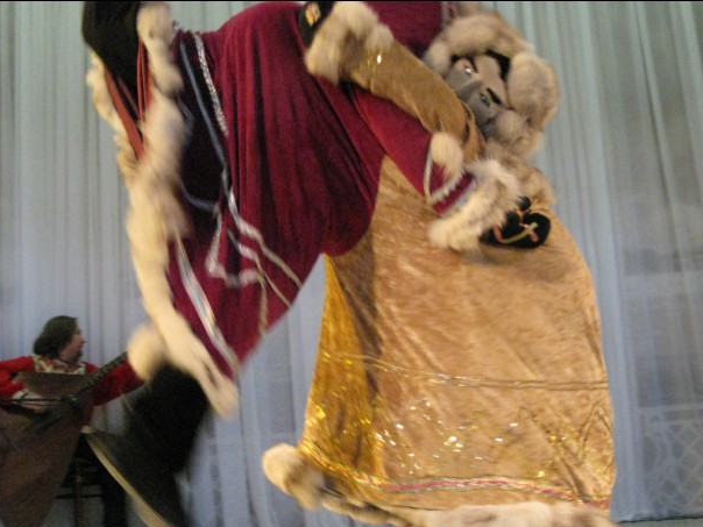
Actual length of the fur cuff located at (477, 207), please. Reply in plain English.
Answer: Looks like 0.23 meters.
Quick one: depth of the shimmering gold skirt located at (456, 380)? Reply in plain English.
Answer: About 3.78 meters.
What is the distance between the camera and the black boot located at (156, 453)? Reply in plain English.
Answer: It's about 3.66 meters away.
